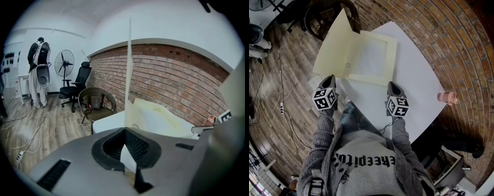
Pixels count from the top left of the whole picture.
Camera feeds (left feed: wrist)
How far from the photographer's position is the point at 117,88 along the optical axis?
3.009 feet

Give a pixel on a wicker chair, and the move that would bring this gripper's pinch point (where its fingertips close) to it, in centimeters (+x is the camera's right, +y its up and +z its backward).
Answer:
[95,103], offset (-43.1, -2.4, -73.8)

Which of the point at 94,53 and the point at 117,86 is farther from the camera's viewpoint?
the point at 94,53

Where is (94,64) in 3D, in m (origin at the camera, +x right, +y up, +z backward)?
(-0.843, 1.006, -1.452)

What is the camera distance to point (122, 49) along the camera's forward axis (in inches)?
31.31

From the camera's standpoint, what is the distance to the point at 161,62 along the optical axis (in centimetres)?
49.6

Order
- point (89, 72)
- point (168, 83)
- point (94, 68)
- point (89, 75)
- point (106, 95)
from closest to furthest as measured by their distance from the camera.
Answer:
1. point (168, 83)
2. point (106, 95)
3. point (89, 72)
4. point (94, 68)
5. point (89, 75)

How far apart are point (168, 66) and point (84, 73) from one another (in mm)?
1639

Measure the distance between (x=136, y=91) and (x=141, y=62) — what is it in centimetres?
36.4

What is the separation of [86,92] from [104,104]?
351 millimetres

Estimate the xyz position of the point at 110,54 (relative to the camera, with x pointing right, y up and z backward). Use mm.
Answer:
(-263, 880, -995)

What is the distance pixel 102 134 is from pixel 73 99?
156.3 cm

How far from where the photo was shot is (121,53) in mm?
821

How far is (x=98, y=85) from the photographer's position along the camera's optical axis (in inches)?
51.86

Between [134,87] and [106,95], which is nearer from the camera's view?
[134,87]

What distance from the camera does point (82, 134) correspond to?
2.433ft

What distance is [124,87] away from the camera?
82.6 centimetres

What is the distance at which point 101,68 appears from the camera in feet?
3.925
